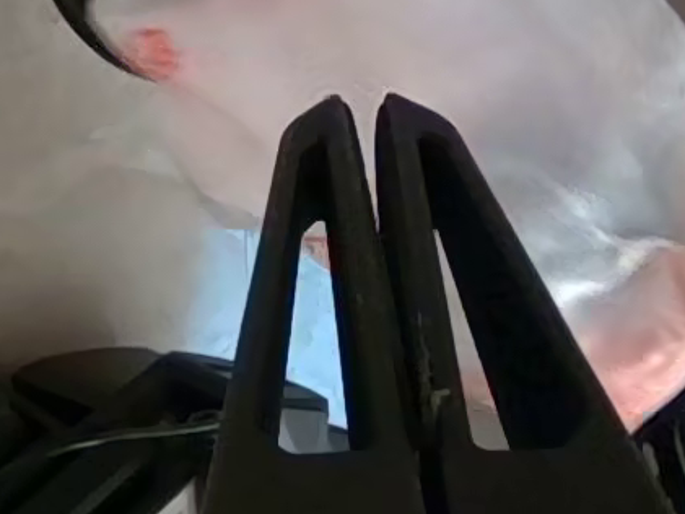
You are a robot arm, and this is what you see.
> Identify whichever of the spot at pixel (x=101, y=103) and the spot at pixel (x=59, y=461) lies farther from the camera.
the spot at pixel (x=101, y=103)
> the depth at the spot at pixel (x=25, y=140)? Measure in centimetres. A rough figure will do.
73 centimetres
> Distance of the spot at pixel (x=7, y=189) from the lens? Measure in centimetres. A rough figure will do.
73 centimetres
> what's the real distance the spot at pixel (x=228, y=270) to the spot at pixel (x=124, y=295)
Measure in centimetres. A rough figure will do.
15 centimetres
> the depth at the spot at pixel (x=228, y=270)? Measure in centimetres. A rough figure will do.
103 centimetres
